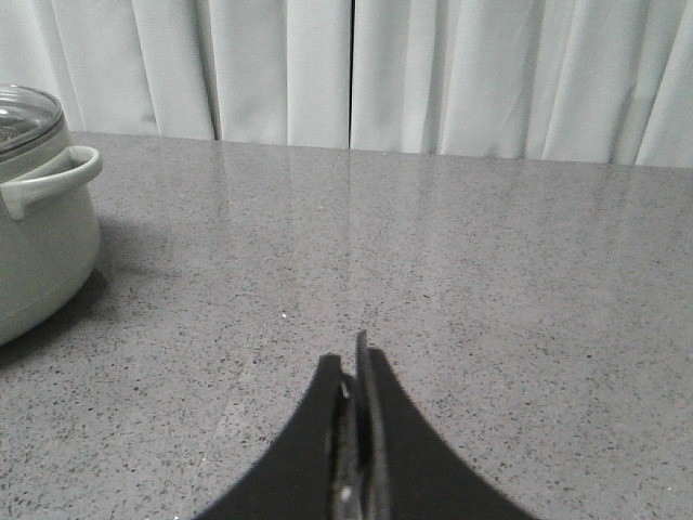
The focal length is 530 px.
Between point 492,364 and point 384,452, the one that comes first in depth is point 384,452.
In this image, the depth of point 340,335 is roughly 0.397 m.
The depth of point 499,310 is 0.427 m.
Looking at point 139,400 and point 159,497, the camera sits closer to point 159,497.
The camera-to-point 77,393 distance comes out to 0.341 m.
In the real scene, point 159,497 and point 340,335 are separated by 0.164 m, point to point.
